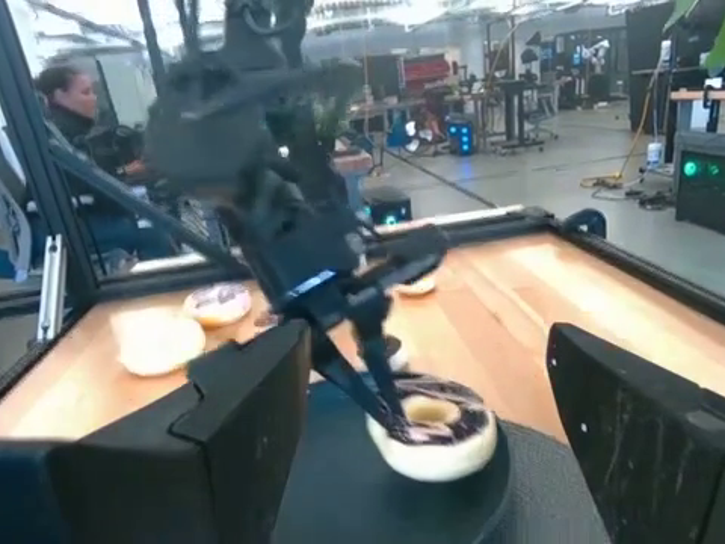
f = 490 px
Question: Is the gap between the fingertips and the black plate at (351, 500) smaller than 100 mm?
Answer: No

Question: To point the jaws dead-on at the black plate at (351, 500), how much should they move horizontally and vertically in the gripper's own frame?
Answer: 34 mm left / 194 mm down

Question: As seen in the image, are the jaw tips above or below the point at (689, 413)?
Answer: Above

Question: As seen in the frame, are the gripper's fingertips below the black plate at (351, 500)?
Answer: No

